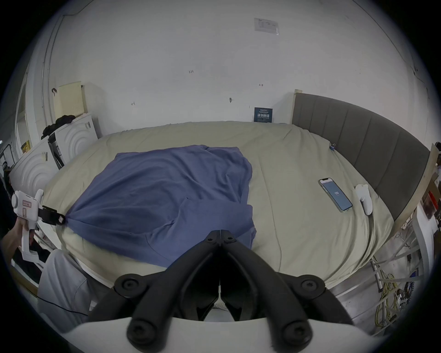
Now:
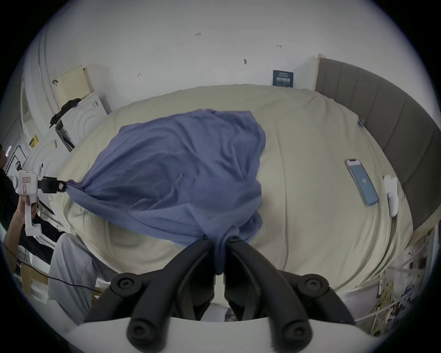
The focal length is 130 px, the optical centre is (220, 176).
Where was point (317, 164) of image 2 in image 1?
[294, 186]
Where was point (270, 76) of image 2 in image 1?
[252, 113]
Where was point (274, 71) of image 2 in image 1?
[255, 108]
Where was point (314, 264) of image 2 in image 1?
[304, 259]
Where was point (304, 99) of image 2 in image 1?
[282, 133]
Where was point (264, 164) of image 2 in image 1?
[252, 190]
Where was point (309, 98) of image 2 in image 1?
[287, 132]
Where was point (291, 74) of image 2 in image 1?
[270, 110]
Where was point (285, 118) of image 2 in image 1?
[266, 152]
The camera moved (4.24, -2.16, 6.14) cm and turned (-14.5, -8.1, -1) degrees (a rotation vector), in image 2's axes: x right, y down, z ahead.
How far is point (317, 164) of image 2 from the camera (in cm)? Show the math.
In image 1: (294, 186)
Lens distortion: too large to triangulate
Depth by eye ~ 25.9 cm
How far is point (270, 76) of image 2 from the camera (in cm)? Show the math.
In image 1: (252, 113)
Lens distortion: too large to triangulate
Depth by eye ~ 79.5 cm
